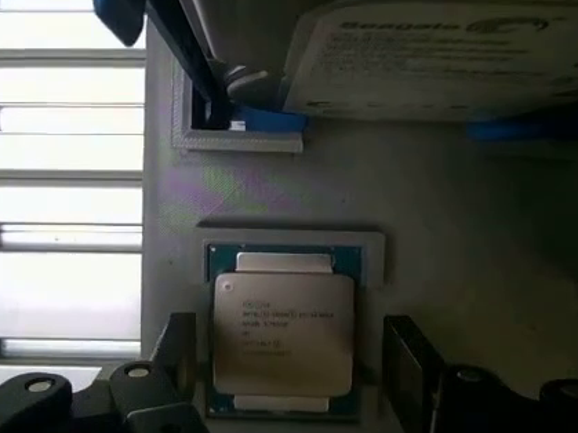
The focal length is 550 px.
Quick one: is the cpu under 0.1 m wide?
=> yes
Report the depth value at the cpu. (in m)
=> Depth: 0.161 m.
